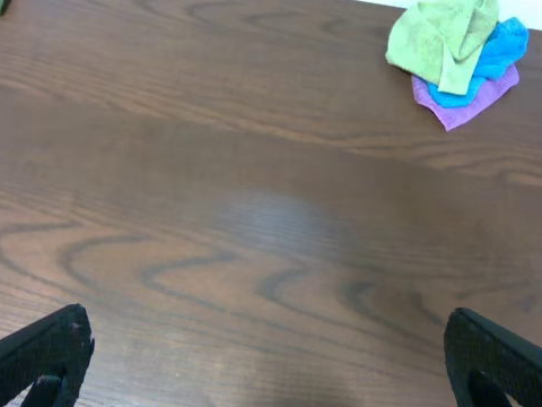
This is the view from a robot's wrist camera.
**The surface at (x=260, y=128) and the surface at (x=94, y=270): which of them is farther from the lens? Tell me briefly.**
It would be the surface at (x=260, y=128).

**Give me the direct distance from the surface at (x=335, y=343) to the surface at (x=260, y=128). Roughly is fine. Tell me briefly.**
Estimated: 12 in.

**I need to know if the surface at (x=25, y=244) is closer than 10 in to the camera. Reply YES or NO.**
NO

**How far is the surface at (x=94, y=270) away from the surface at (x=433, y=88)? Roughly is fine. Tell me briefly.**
21 in

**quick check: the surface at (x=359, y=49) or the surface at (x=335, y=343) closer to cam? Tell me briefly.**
the surface at (x=335, y=343)

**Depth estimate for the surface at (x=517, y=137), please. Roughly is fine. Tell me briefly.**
Depth: 21 in.

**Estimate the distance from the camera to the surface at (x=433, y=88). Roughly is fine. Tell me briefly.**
Roughly 22 in.

